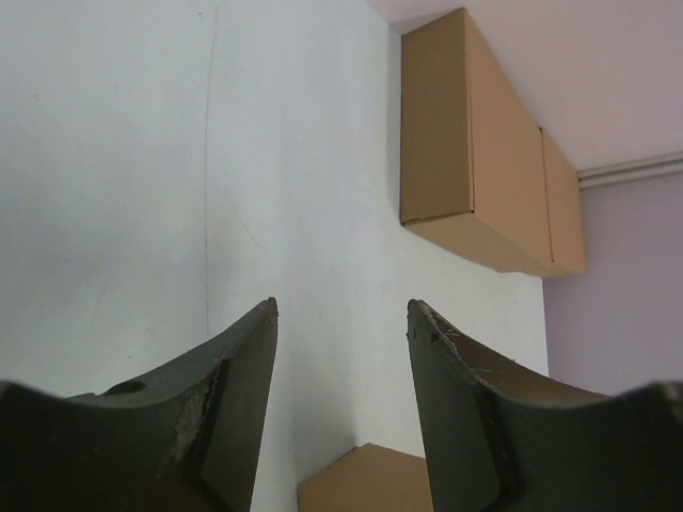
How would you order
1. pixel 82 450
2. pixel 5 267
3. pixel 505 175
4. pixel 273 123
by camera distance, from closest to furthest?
1. pixel 82 450
2. pixel 5 267
3. pixel 273 123
4. pixel 505 175

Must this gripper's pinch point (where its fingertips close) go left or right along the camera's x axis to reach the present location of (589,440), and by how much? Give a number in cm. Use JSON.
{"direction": "right", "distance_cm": 2.9}

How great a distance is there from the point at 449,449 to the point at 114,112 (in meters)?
0.175

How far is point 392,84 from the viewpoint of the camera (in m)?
0.356

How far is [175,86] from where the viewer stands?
19.3 cm

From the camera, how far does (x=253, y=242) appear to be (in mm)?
222

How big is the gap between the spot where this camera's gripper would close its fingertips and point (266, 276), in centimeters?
8.8

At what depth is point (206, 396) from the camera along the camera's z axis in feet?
0.249

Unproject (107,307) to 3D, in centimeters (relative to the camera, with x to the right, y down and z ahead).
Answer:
(-9.2, 1.9, 16.1)

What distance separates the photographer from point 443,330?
112mm

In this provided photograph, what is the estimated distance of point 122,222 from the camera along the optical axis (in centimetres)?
16.8

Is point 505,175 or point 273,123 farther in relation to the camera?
point 505,175

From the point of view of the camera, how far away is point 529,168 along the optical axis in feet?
1.538

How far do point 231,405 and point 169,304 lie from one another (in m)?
0.104

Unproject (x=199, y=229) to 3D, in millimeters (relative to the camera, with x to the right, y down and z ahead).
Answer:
(-69, -14, 196)

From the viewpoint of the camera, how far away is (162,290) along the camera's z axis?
7.05 inches

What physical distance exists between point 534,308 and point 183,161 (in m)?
0.616

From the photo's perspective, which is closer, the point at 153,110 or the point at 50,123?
the point at 50,123

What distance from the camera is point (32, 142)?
0.146 metres

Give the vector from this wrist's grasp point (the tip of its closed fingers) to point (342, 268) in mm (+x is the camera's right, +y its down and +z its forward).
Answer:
(0, -12, 131)

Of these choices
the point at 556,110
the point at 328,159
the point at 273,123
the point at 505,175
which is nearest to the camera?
the point at 273,123

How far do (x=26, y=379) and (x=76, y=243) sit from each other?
0.049m

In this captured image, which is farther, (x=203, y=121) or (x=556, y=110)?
(x=556, y=110)

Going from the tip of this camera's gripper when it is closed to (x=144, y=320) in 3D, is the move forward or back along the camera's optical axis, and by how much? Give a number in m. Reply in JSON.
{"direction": "forward", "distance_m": 0.022}

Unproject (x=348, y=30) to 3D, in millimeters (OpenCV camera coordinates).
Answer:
(2, -172, 311)

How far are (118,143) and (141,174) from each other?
0.57 inches

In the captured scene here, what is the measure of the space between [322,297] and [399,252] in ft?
0.339
